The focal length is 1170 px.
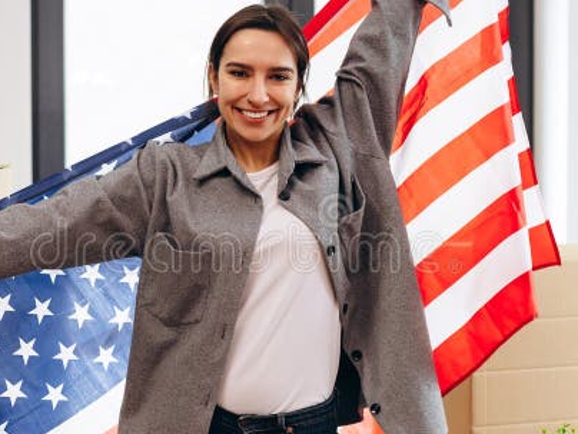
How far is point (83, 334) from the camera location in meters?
2.06

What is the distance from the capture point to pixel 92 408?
2.07 meters

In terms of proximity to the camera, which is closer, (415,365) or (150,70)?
(415,365)

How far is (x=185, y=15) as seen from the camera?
3.33m

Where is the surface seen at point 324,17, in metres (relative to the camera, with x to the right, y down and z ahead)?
(0.06, -0.37, 2.20)

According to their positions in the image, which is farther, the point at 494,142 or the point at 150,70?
the point at 150,70

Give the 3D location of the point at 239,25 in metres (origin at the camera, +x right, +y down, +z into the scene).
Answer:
(-0.07, -0.29, 1.75)

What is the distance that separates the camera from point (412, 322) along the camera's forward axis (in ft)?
5.89

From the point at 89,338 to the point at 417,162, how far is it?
67cm

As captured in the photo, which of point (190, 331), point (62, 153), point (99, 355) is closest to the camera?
point (190, 331)

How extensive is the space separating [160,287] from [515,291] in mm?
690

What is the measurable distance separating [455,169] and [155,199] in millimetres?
627

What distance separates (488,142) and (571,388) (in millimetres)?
547

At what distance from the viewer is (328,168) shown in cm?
179

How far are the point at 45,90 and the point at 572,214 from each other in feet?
4.99

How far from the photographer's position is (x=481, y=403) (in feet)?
7.44

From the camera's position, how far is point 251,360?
1.69 metres

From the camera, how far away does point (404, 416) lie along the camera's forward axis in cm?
179

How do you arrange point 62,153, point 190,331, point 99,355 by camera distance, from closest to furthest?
point 190,331 → point 99,355 → point 62,153

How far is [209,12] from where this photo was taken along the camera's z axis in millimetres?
3338

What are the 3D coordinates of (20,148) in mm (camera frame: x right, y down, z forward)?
(-704, -180, 3063)

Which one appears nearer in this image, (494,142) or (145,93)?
(494,142)

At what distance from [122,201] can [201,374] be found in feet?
0.95
